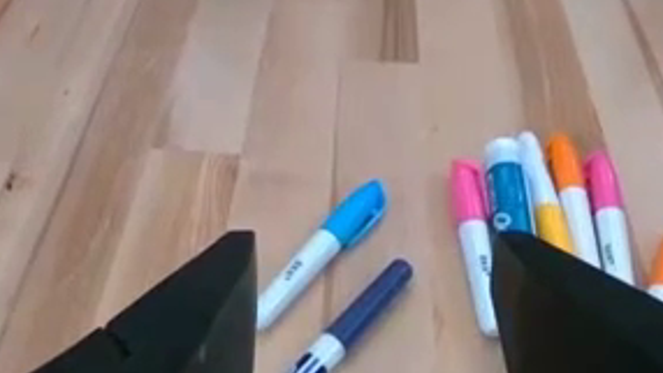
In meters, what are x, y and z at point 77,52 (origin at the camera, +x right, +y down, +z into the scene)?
(-0.141, -0.075, 0.408)

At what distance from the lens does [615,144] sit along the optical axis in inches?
14.65

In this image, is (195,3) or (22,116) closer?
(22,116)

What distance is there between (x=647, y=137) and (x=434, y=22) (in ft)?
0.449

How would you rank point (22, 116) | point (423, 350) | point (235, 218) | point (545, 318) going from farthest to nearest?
point (22, 116) → point (235, 218) → point (423, 350) → point (545, 318)

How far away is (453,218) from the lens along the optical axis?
13.20 inches

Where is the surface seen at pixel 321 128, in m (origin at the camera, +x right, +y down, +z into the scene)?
(-0.005, -0.029, 0.372)

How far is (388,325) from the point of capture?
0.296 m

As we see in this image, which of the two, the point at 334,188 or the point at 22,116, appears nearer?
the point at 334,188

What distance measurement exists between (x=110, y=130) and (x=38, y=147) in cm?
3.4

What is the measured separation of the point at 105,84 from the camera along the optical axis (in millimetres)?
390

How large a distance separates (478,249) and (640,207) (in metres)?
0.088

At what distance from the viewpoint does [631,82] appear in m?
0.408

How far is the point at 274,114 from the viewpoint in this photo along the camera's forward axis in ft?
1.238

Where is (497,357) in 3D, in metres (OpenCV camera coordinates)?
(0.062, 0.064, 0.288)

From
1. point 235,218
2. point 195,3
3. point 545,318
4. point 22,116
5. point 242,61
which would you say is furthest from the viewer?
point 195,3

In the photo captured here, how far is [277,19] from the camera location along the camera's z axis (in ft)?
1.432

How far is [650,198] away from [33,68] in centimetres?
31.8

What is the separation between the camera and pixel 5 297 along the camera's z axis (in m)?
0.296

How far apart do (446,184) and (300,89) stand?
9.6 cm

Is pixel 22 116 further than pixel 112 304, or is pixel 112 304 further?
pixel 22 116

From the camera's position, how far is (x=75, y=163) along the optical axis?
34.9cm

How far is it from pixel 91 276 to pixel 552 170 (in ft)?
0.688
